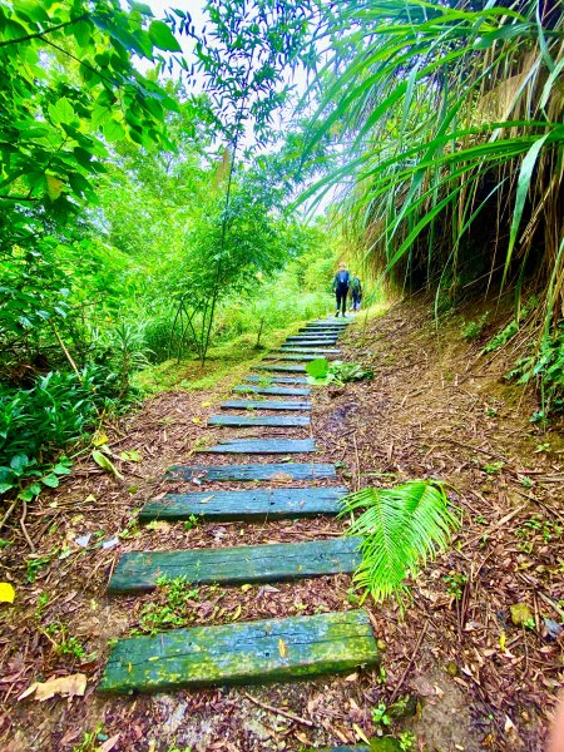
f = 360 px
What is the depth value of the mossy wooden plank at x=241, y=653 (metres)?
1.17
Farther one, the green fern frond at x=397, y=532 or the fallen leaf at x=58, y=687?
green fern frond
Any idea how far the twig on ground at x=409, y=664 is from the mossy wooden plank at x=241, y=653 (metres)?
0.53
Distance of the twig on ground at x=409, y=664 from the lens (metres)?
1.14
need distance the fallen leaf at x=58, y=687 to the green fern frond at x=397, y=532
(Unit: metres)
1.26
